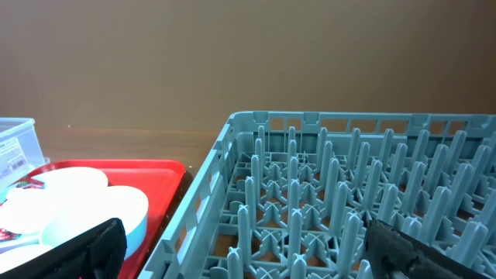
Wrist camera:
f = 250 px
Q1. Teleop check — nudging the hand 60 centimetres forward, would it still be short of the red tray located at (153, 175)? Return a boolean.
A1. false

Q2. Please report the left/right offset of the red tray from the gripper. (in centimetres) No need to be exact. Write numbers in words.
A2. left: seventeen centimetres

